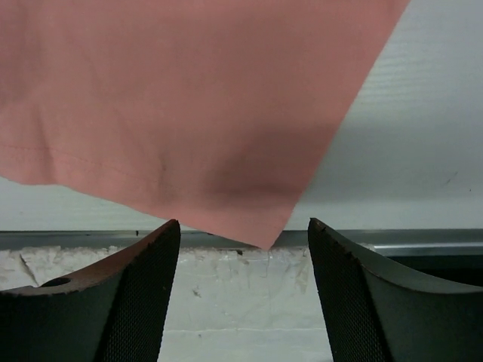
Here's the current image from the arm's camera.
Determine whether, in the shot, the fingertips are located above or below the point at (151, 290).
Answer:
Above.
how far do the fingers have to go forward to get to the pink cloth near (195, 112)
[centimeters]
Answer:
4.1 centimetres.
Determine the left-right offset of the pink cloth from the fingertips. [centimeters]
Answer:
Left 2.5 centimetres.
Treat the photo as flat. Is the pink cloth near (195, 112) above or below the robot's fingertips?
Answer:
Above.
